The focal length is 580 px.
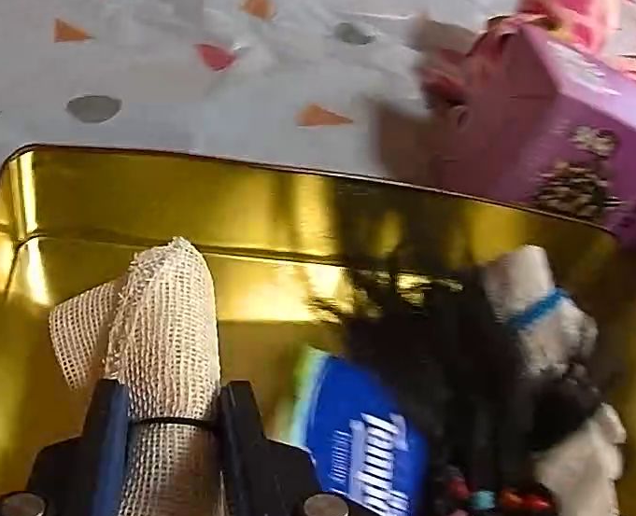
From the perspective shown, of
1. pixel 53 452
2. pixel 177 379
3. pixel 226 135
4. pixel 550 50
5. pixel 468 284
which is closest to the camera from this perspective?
pixel 53 452

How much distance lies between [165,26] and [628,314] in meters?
0.311

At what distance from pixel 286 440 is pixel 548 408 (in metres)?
0.109

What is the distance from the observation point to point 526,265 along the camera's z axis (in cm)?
22.2

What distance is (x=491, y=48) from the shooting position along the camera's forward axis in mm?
312

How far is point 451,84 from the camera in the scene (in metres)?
0.368

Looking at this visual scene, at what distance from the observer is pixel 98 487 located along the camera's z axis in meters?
0.077

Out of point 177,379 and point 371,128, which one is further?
point 371,128

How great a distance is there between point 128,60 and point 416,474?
26.4cm

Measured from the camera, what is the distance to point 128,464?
0.102 metres

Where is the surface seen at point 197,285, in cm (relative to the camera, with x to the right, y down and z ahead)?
(-2.8, 0.7, 13.4)

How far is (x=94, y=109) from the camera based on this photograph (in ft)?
0.872

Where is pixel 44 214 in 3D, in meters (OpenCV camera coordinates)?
(-0.104, -0.017, 0.201)

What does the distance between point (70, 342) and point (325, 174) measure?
4.68 inches

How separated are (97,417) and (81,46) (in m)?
0.276

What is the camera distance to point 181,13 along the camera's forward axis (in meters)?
0.344

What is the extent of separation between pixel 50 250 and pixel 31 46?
0.158 meters

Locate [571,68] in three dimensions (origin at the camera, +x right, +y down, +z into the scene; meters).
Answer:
(0.122, -0.084, 0.239)

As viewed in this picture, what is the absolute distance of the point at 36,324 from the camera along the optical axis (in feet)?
0.627

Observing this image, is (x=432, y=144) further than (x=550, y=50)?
Yes

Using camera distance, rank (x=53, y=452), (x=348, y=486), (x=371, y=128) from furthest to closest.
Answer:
(x=371, y=128)
(x=348, y=486)
(x=53, y=452)

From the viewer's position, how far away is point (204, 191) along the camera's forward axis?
21.0 cm

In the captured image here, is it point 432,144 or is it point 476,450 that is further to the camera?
point 432,144
